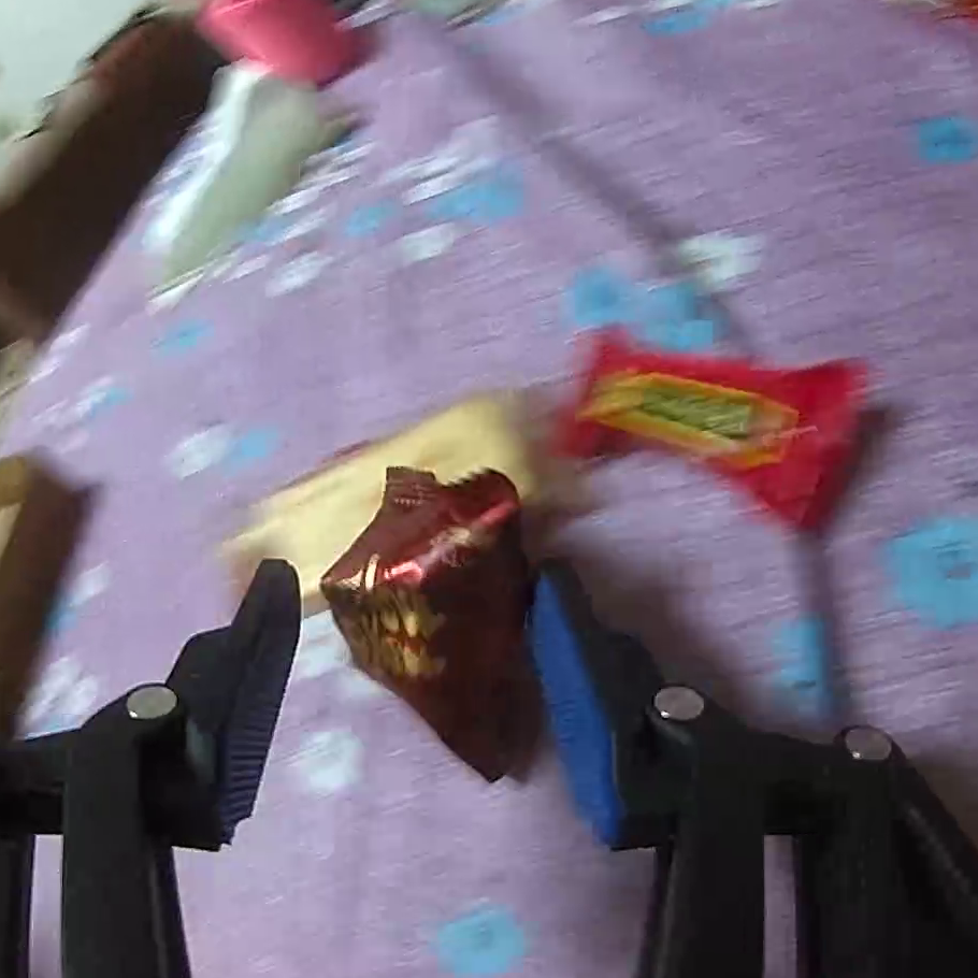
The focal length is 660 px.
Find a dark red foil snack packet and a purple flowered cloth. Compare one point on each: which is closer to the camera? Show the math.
Dark red foil snack packet: at (429, 599), depth ≈ 10.5 cm
Purple flowered cloth: at (931, 153), depth ≈ 13.2 cm
Compare the depths: 10.5 < 13.2
Closer: dark red foil snack packet
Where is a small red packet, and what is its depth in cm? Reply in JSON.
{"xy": [775, 429], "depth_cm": 11.4}
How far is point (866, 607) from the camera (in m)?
0.098
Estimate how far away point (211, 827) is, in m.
0.066
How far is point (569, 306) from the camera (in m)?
0.186
